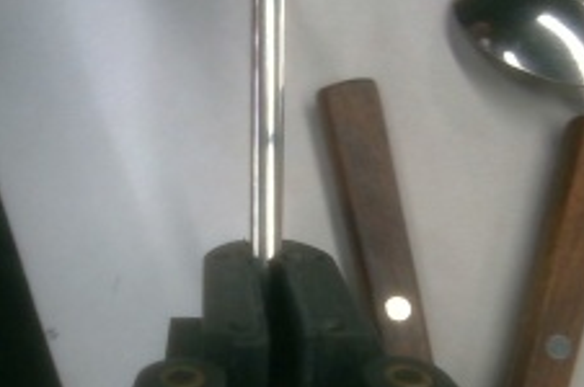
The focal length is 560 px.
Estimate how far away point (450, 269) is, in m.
0.150
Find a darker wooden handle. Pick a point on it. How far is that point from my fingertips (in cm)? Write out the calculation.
Where the fingertips would meet: pixel (258, 281), depth ≈ 11.2 cm
Darker wooden handle: pixel (350, 99), depth ≈ 14.6 cm
Forward = object depth - fingertip depth = 14.6 - 11.2 = 3.4 cm
Right of the fingertips ≈ 2.7 cm
Down from the fingertips ≈ -4.5 cm
Total distance = sqrt(forward^2 + right^2 + down^2) = sqrt(3.4^2 + 2.7^2 + (-4.5)^2) = 6.3 cm
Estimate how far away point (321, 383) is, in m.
0.069
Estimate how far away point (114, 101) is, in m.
0.160
